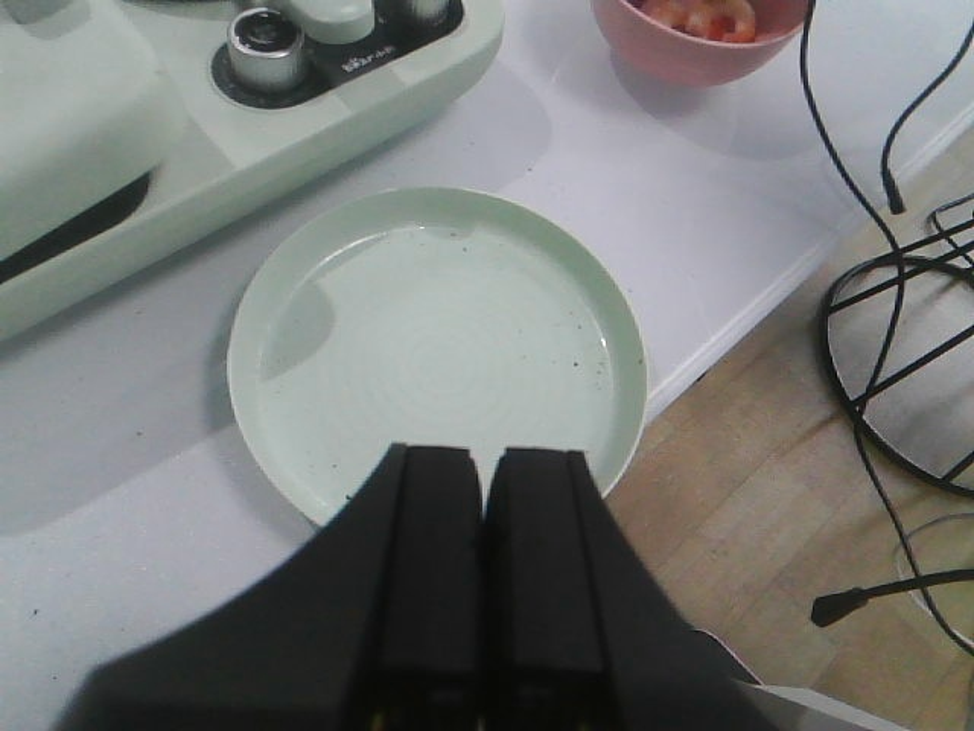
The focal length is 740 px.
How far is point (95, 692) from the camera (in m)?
0.06
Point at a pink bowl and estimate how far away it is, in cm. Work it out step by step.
Location: (674, 57)
Edge pixels: (609, 43), (786, 43)
Apparent size = 786 - 609 = 177 px
Physical size ≈ 9.7 cm
Distance from the camera = focal length × physical size / apparent size = 740 × 9.7 / 177 = 40.6 cm
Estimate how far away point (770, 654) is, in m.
1.07
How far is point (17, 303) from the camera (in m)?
0.29
